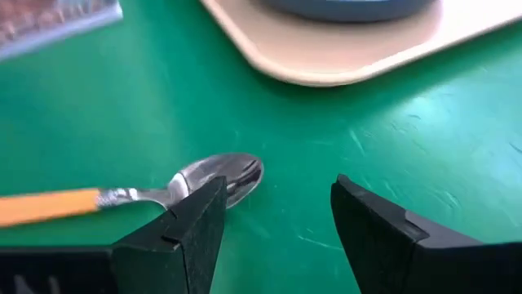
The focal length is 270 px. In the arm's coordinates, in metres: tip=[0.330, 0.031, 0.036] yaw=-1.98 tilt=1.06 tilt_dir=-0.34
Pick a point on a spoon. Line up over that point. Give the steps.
Spoon: pixel (41, 207)
Where the gripper would land: (289, 236)
Error right in the picture ≈ -0.150 m
Error up in the picture ≈ 0.018 m
Picture right, in the arm's axes = (cos(yaw), sin(yaw)) = (cos(-1.98), sin(-1.98)) = (-0.398, -0.917)
Picture up, in the arm's axes = (-sin(yaw), cos(yaw)) = (0.917, -0.398)
Move = error right · picture right + error up · picture up = -0.150 · (-0.398, -0.917) + 0.018 · (0.917, -0.398) = (0.076, 0.130) m
New position = tip + move = (0.330, 0.031) + (0.076, 0.130) = (0.406, 0.161) m
Length of the move = √(0.076² + 0.130²) = 0.151 m
Lined up already (within 0.02 m)? 0.151 ≥ 0.02, so no
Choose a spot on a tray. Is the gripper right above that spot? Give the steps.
Tray: pixel (312, 53)
Where the gripper would land: (289, 236)
Error right in the picture ≈ 0.032 m
Error up in the picture ≈ 0.161 m
Picture right, in the arm's axes = (cos(yaw), sin(yaw)) = (cos(-1.98), sin(-1.98)) = (-0.398, -0.917)
Picture up, in the arm's axes = (-sin(yaw), cos(yaw)) = (0.917, -0.398)
Move = error right · picture right + error up · picture up = 0.032 · (-0.398, -0.917) + 0.161 · (0.917, -0.398) = (0.135, -0.093) m
New position = tip + move = (0.330, 0.031) + (0.135, -0.093) = (0.465, -0.062) m
Length of the move = √(0.135² + (-0.093)²) = 0.164 m
Lined up (within 0.02 m)? 0.164 ≥ 0.02, so no
